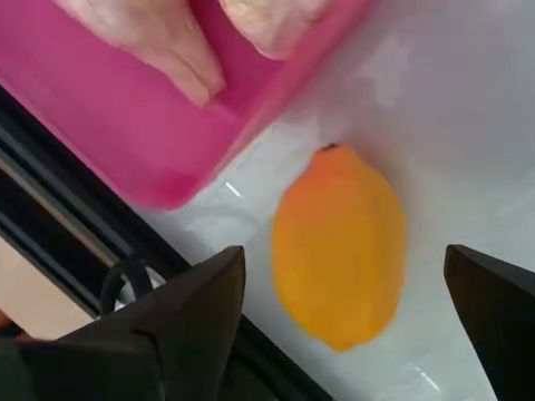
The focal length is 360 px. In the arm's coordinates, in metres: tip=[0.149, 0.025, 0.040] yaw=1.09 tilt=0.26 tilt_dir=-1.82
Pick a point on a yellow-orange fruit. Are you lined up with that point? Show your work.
Yellow-orange fruit: at (339, 247)
Spot straight below the gripper: (347, 257)
Error right in the picture ≈ -0.003 m
Error up in the picture ≈ 0.003 m
Picture right, in the arm's axes = (cos(yaw), sin(yaw)) = (cos(1.09), sin(1.09)) = (0.462, 0.887)
Picture up, in the arm's axes = (-sin(yaw), cos(yaw)) = (-0.887, 0.462)
Move = error right × picture right + error up × picture up = -0.003 × (0.462, 0.887) + 0.003 × (-0.887, 0.462) = (-0.004, -0.001) m
New position = tip + move = (0.149, 0.025) + (-0.004, -0.001) = (0.145, 0.024) m
Distance to move = √((-0.004)² + (-0.001)²) = 0.004 m
Lined up (within 0.02 m)? 0.004 < 0.02, so yes
